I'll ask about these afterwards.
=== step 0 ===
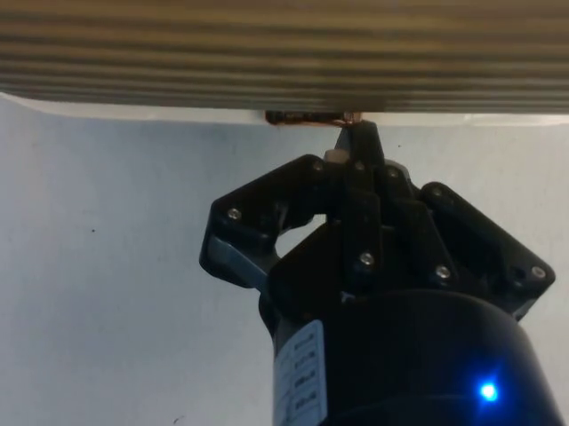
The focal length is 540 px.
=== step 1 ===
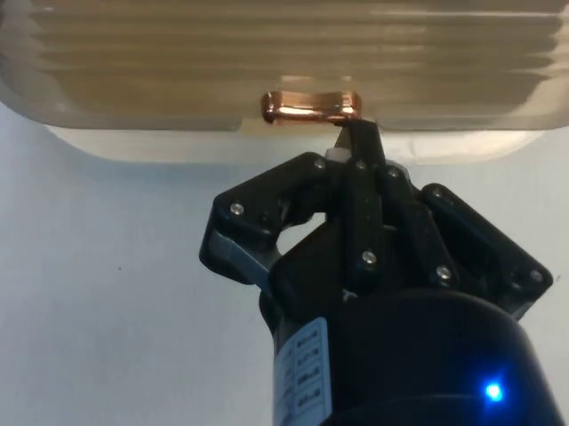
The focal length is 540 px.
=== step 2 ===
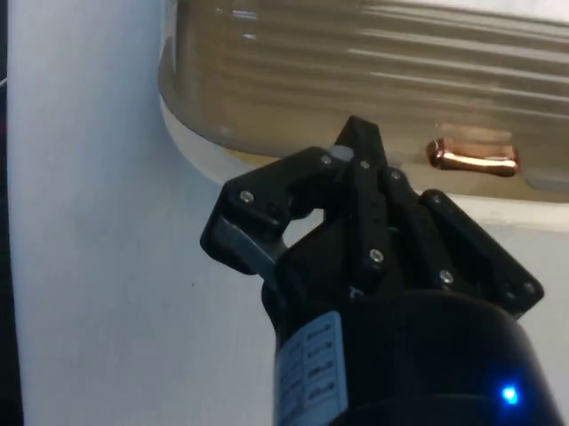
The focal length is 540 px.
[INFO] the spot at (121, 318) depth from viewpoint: 55.8 cm.
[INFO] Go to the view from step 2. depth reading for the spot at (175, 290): 54.8 cm.
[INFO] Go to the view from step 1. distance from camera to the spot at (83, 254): 51.5 cm.
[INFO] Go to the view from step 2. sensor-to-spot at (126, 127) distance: 49.4 cm.
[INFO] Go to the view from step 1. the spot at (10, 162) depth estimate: 48.0 cm.
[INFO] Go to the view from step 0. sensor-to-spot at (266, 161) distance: 41.0 cm.
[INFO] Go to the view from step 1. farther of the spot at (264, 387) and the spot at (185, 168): The spot at (264, 387).
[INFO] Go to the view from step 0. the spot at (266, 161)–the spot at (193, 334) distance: 18.1 cm.
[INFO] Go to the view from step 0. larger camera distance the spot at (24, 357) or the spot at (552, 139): The spot at (24, 357).
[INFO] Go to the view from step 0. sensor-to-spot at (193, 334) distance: 48.8 cm.
